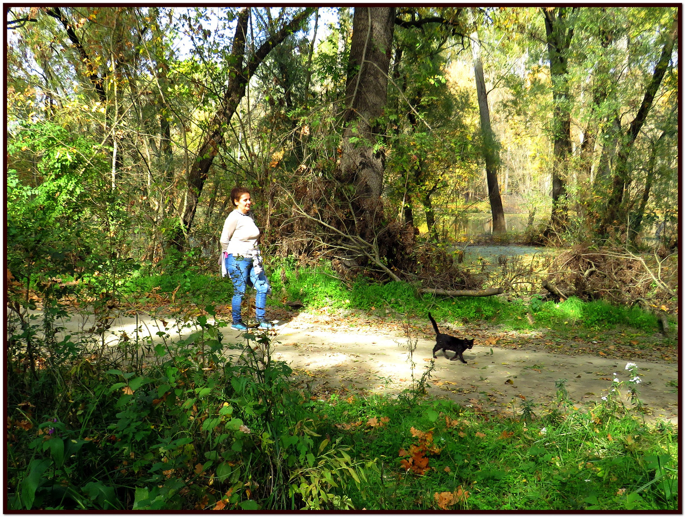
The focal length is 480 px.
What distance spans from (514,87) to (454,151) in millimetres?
8983

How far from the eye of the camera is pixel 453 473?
3744 mm

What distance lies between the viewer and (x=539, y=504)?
3.44 m

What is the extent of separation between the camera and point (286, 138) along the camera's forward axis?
41.3 ft

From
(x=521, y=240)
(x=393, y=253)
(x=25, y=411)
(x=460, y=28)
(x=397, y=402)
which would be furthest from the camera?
(x=521, y=240)

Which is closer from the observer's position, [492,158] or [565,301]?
[565,301]

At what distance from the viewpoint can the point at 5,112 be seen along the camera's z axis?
11.2 ft

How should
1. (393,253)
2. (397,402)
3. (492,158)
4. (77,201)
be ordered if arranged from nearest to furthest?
1. (397,402)
2. (77,201)
3. (393,253)
4. (492,158)

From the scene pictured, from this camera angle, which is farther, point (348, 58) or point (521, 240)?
point (521, 240)

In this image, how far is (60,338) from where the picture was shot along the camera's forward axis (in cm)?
618

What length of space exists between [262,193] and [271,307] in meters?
3.20

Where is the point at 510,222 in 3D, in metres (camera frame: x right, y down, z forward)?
(11.66, -2.47, 33.41)

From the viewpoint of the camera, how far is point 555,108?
16312mm

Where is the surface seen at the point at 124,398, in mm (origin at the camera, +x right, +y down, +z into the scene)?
(-1496, 959, 3311)

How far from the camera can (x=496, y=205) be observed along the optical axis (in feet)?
89.1

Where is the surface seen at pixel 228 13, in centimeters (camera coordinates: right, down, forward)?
(-299, -644, 1268)

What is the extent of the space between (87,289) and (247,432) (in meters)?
2.34

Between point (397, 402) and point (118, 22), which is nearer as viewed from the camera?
point (397, 402)

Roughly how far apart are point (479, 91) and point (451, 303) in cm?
1898

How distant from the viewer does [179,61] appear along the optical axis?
12141mm

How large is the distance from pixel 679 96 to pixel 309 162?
919 centimetres

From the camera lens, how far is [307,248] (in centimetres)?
1179

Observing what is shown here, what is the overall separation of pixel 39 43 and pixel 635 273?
1561cm
